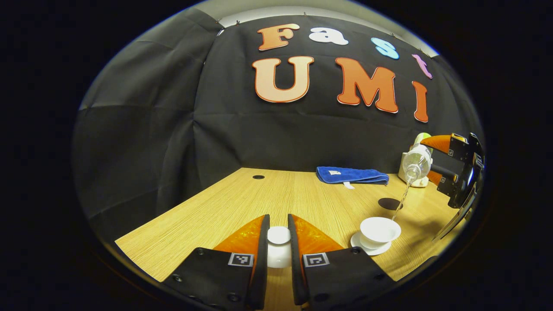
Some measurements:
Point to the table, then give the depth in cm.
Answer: x=224, y=203, 37.3 cm
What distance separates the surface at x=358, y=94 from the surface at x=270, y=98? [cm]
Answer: About 46.7 cm, straight-line.
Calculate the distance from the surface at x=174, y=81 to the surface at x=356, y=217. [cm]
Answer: Somewhere around 90.3 cm.
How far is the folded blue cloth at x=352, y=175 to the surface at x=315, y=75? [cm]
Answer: Straight line: 61.0 cm.
